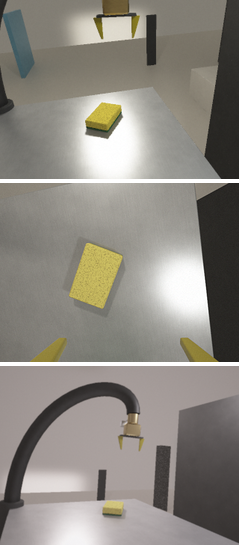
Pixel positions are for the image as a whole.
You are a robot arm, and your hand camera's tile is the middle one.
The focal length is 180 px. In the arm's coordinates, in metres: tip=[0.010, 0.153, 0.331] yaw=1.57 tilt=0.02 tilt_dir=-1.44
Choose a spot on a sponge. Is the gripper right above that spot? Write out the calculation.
Sponge: at (95, 275)
Where the gripper would land: (125, 271)
Offset right in the picture ~ -0.057 m
Offset up in the picture ~ -0.002 m
Picture right, in the arm's axes = (cos(yaw), sin(yaw)) = (cos(1.57), sin(1.57)) = (0.001, 1.000)
Picture up, in the arm's axes = (-sin(yaw), cos(yaw)) = (-1.000, 0.001)
Move = offset right * picture right + offset up * picture up = -0.057 * (0.001, 1.000) + (-0.002) * (-1.000, 0.001) = (0.002, -0.057) m
New position = tip + move = (0.010, 0.153) + (0.002, -0.057) = (0.012, 0.096) m
Distance to move = sqrt(0.002**2 + (-0.057)**2) = 0.057 m
Lined up (within 0.02 m)? 0.057 >= 0.02, so no
